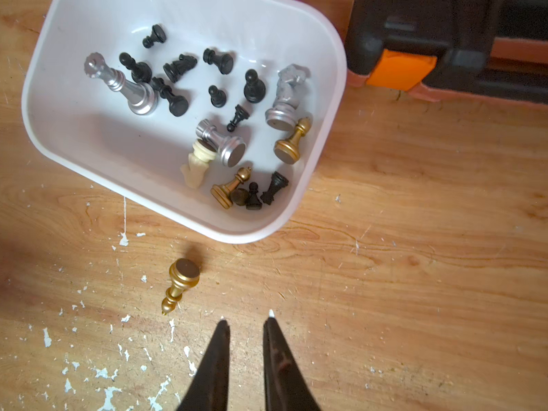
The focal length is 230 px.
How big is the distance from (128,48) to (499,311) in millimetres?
416

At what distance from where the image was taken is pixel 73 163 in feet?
0.55

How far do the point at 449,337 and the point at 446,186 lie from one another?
0.12 meters

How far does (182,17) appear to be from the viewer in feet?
0.70

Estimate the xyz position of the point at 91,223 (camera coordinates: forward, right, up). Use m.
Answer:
(0.234, -0.203, -0.018)

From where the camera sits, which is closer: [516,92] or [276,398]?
[276,398]

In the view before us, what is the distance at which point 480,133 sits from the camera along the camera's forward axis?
0.22 m

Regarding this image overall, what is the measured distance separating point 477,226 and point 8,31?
54.3cm

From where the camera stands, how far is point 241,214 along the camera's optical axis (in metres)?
0.23

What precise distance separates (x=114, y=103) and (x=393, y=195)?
0.966 feet

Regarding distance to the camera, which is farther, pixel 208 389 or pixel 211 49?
pixel 211 49

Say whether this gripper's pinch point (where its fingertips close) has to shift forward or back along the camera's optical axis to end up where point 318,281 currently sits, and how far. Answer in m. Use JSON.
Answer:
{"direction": "forward", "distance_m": 0.127}

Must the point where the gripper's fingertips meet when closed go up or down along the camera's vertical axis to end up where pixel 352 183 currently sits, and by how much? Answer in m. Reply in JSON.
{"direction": "up", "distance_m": 0.068}

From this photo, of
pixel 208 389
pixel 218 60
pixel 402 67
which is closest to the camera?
pixel 208 389

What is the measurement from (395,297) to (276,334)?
0.17 metres

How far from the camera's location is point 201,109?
22.6cm

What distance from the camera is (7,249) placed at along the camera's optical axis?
23.9cm

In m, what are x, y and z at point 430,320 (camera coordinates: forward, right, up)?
(0.218, 0.132, -0.092)

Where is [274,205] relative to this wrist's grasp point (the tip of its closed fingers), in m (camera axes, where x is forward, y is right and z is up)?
(0.124, 0.010, 0.049)

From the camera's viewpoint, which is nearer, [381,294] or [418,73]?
[418,73]

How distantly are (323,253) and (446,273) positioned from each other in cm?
10.2

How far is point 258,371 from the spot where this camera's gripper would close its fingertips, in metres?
0.16

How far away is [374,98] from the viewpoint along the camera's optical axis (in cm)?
22.1

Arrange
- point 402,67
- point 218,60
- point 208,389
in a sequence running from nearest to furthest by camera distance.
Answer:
point 208,389
point 402,67
point 218,60

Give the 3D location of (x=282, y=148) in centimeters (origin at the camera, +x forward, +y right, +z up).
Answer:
(19.9, 0.6, 4.6)

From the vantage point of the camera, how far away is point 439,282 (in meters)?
0.22

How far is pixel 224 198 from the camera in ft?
0.67
